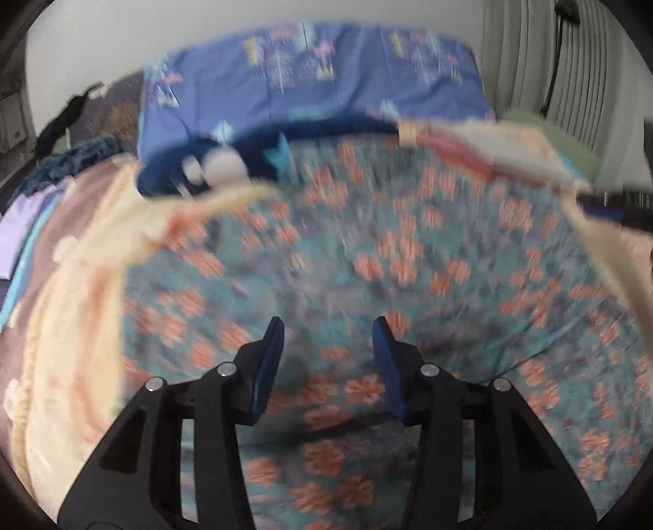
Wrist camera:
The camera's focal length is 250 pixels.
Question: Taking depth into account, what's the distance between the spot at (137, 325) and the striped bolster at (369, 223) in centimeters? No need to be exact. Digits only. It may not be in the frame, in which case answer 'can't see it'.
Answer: can't see it

Question: Where in the image can you see a dark blue garment? It may not be in the frame, in which case answer 'can't see it'.
Answer: (229, 159)

Question: From where this photo was taken, how far away is the spot at (432, 164) in centimeters? No need to be exact. Digits only.
Answer: 29

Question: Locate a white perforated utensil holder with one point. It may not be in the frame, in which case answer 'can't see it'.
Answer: can't see it

